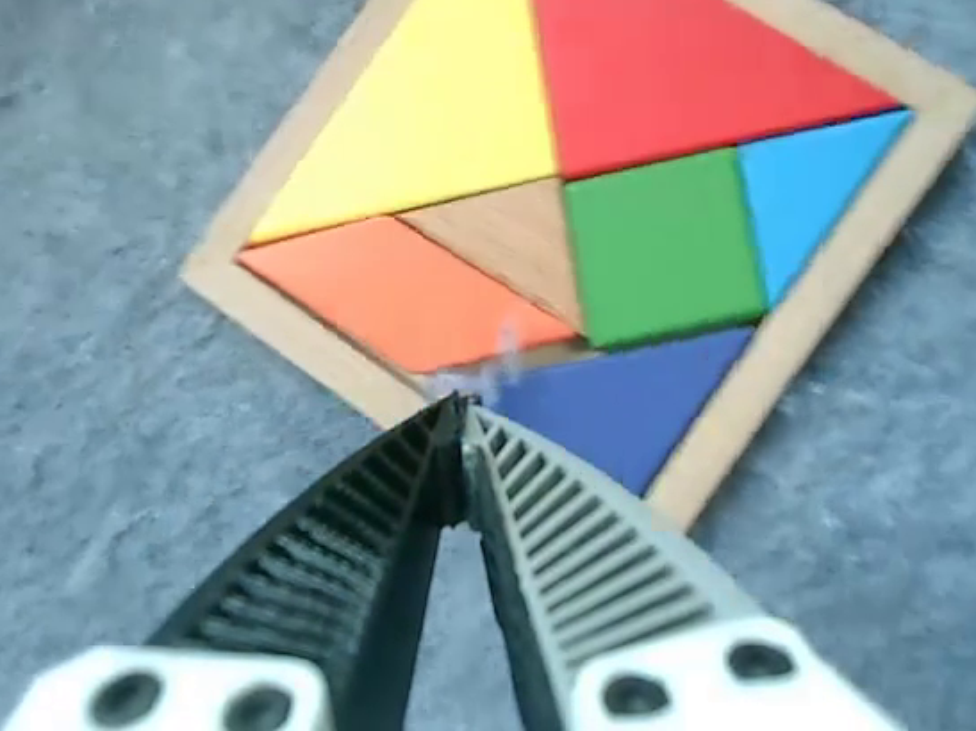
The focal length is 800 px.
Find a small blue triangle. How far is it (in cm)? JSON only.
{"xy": [803, 177], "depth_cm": 16.0}
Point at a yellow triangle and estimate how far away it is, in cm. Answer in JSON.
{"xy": [443, 120], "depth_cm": 17.2}
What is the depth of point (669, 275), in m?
0.161
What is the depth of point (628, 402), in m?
0.161
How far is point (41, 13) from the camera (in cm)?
20.1
